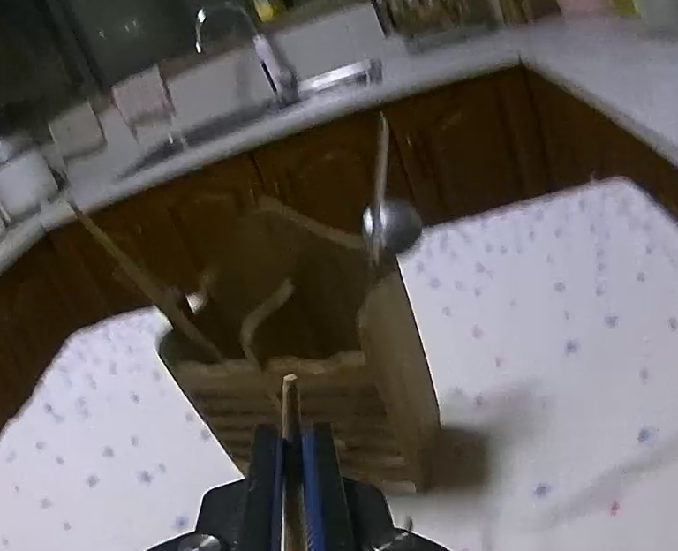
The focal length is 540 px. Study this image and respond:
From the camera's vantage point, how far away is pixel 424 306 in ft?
1.664

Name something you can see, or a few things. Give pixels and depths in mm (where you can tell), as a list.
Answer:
- wooden chopstick [292, 409]
- spoon [390, 222]: 317 mm

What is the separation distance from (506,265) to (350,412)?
28.0 centimetres

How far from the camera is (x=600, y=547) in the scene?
245 mm

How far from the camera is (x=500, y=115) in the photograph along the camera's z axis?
48.78 inches

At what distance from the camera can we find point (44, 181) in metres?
1.750

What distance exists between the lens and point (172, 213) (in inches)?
56.33

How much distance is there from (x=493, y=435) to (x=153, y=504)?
0.268 m

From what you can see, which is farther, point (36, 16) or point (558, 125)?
point (36, 16)

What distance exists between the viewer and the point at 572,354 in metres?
0.382

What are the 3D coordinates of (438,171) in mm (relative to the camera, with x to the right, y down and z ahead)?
(249, -257, 1325)

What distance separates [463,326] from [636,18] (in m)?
1.150

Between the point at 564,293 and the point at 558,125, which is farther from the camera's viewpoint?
the point at 558,125

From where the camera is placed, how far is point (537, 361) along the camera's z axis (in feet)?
1.282

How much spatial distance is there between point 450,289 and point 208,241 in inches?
41.85

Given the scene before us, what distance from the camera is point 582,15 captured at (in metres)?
1.342

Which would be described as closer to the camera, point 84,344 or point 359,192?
point 84,344

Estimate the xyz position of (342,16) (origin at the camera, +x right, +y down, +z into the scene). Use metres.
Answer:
(0.028, -0.841, 1.629)
